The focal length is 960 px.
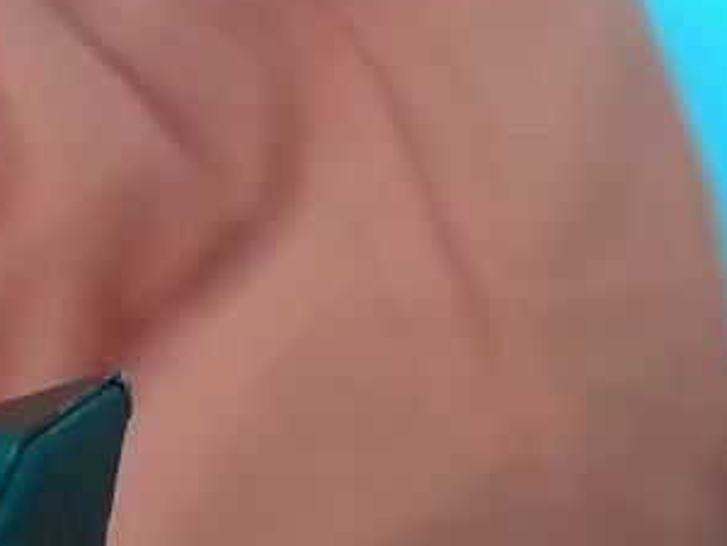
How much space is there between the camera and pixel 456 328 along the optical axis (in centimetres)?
16.5

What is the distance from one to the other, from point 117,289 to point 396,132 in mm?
59

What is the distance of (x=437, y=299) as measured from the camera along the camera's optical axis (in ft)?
0.547

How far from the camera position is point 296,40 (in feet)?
0.635

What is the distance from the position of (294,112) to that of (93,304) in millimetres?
52

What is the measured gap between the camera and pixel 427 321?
165mm

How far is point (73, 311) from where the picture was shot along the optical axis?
17.2 centimetres

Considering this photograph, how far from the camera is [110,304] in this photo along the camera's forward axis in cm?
17.2

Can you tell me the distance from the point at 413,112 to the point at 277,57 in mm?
30

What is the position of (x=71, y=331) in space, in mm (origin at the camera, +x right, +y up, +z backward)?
(-52, -10, -170)

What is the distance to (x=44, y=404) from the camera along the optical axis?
8.9 centimetres

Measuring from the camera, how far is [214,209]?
0.179m

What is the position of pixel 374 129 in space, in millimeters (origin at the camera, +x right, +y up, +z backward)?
(2, 27, -182)

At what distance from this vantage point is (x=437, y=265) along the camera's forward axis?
0.556ft

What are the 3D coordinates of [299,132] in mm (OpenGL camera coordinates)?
(-12, 26, -183)
